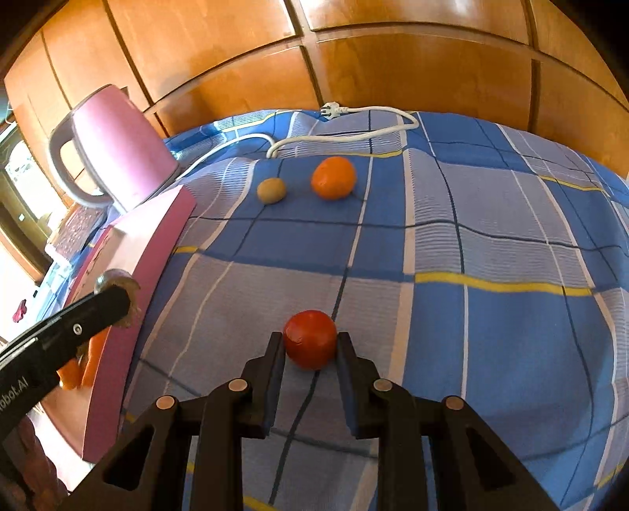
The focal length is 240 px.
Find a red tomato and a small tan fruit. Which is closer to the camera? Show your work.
Red tomato: at (309, 336), depth ≈ 11.2 cm
Small tan fruit: at (271, 190), depth ≈ 21.6 cm
Compare the depths: 11.2 < 21.6
Answer: red tomato
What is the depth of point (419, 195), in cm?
18.3
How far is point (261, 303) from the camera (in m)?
0.159
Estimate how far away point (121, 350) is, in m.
0.139
